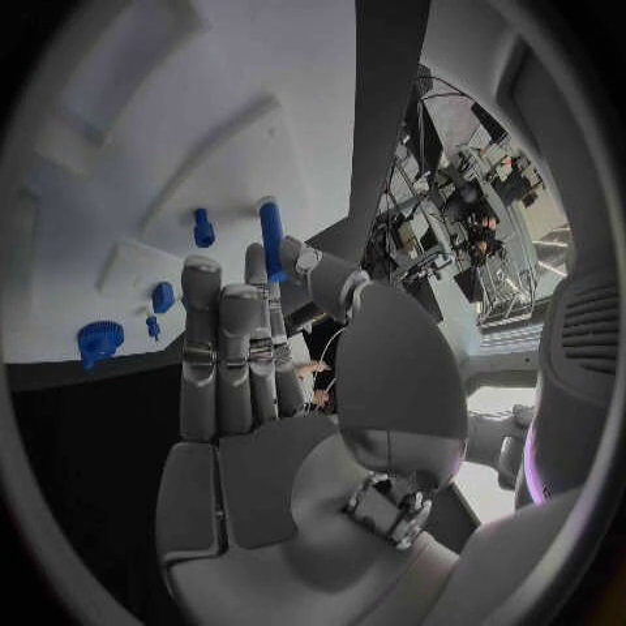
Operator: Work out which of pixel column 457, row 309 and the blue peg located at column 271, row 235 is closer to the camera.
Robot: The blue peg located at column 271, row 235
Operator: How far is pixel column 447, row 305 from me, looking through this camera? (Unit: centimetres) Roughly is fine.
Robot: 254 cm
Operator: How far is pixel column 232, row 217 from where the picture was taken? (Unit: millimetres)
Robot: 126 mm
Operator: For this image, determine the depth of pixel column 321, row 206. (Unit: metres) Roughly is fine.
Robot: 0.18 m
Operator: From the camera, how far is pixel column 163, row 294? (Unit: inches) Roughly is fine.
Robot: 5 in
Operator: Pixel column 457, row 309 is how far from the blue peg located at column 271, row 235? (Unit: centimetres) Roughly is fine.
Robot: 355 cm
